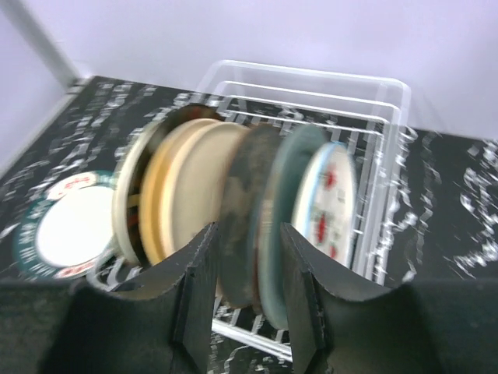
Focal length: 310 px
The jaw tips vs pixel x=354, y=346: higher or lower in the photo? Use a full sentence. In the photo, the jaw tips appear higher than pixel x=354, y=346.
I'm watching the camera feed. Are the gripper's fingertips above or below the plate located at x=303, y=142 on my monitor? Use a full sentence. The gripper's fingertips appear below the plate located at x=303, y=142 in the shot.
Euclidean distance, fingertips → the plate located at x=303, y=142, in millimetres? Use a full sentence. Measured from the fingertips, the plate located at x=303, y=142 is 174 millimetres away.
